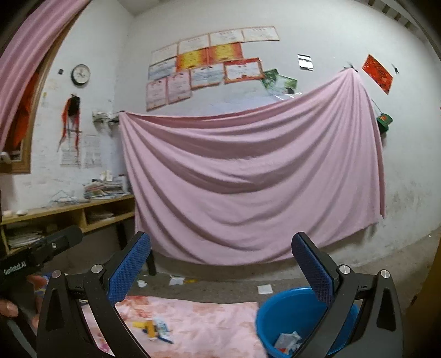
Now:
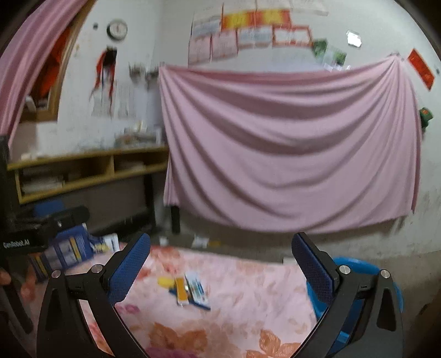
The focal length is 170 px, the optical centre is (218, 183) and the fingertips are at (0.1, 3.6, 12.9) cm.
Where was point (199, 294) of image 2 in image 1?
[164, 332]
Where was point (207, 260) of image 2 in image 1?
[170, 305]
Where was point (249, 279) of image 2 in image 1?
[203, 318]
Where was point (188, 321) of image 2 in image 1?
[158, 352]
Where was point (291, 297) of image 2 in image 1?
[236, 331]
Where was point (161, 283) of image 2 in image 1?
[135, 325]
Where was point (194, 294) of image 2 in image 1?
[161, 332]
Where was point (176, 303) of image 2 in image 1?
[147, 339]
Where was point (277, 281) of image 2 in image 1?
[226, 318]
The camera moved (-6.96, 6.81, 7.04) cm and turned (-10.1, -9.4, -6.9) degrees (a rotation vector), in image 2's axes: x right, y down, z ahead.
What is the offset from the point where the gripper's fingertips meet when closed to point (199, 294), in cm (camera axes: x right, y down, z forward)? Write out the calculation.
Match in image 1: (164, 332)
Lens distortion: too large to triangulate
Estimated depth ≈ 22.8 cm
Right of the camera ≈ -3.1 cm
Down from the camera ≈ 17.8 cm
From the fingertips = (right, down, depth) - fingertips = (-3.1, 17.8, 22.8) - (0.1, 3.6, 12.9) = (-3.2, 14.2, 9.9) cm
Between the fingers? no
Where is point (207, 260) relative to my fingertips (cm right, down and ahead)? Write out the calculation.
Match in image 1: (170, 305)
Lens distortion: too large to triangulate
Estimated depth ≈ 32.1 cm
Right of the camera ≈ -2.2 cm
Down from the camera ≈ 15.6 cm
From the fingertips = (right, down, depth) - fingertips = (-2.2, 15.6, 32.1) - (0.1, 3.6, 12.9) = (-2.3, 12.0, 19.2) cm
Between the fingers? no
